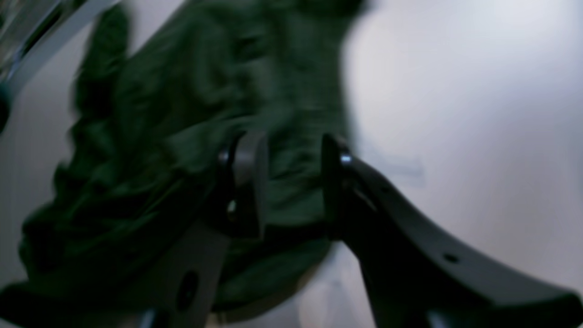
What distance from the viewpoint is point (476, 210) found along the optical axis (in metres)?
0.16

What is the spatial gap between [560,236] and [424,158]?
0.09 metres

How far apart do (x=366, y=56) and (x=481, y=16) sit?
0.09m

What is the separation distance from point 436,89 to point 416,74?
0.062 feet

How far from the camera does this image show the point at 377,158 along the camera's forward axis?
192mm

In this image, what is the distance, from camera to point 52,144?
37.5 cm

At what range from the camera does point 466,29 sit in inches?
7.29

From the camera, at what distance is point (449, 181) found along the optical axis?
0.17m

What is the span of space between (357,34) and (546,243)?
0.20 m

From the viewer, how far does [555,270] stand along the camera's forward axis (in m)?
0.14

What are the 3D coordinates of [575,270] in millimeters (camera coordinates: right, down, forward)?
(155, 58, 133)

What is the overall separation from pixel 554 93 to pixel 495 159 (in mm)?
52

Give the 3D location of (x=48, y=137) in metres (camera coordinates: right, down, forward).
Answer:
(-0.379, -0.042, 0.383)

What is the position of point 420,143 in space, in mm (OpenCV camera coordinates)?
(95, -15, 184)

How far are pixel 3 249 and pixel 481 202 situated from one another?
0.58m

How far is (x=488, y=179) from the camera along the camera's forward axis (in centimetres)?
16.5

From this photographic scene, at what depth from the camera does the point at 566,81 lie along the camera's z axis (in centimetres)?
15.3

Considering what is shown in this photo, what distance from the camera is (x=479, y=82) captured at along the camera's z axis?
17.5 cm
